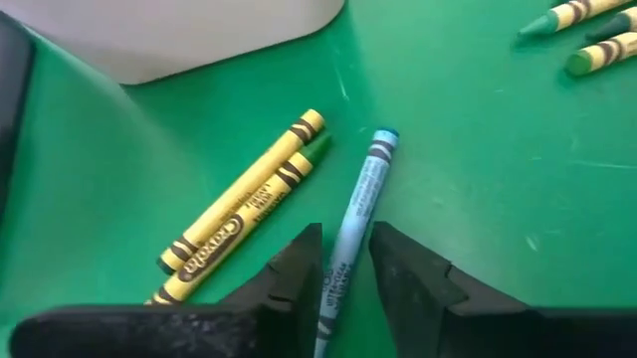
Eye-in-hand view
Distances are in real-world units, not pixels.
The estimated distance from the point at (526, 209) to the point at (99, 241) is 0.153 m.
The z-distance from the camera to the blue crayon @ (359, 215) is 0.105 m.
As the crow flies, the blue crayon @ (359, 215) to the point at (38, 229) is 0.132 m.
